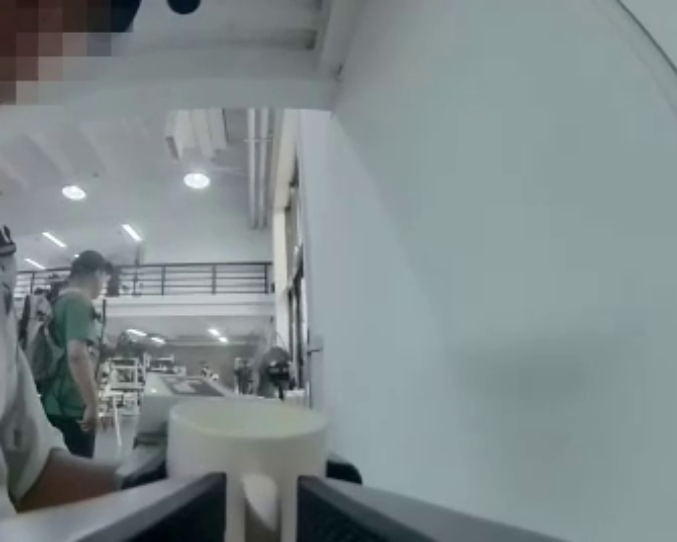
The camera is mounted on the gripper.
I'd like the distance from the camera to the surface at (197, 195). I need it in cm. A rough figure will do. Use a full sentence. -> From the viewpoint of this photo, the surface at (197, 195) is 659 centimeters away.
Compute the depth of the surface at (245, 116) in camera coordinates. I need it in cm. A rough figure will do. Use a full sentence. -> The surface at (245, 116) lies at roughly 520 centimeters from the camera.
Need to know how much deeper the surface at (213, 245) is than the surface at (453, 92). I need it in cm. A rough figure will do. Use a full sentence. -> Relative to the surface at (453, 92), the surface at (213, 245) is further back by 593 centimeters.
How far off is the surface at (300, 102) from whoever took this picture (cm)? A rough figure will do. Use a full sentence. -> In this image, the depth of the surface at (300, 102) is roughly 153 centimeters.
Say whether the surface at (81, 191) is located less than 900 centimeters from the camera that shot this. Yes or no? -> yes
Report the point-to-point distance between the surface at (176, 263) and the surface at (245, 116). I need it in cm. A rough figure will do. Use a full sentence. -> The real-world distance between the surface at (176, 263) and the surface at (245, 116) is approximately 350 centimeters.
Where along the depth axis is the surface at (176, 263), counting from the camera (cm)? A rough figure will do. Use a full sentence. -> From the viewpoint of this photo, the surface at (176, 263) is 631 centimeters away.
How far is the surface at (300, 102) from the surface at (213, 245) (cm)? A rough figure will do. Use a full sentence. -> The surface at (300, 102) and the surface at (213, 245) sit about 574 centimeters from each other.
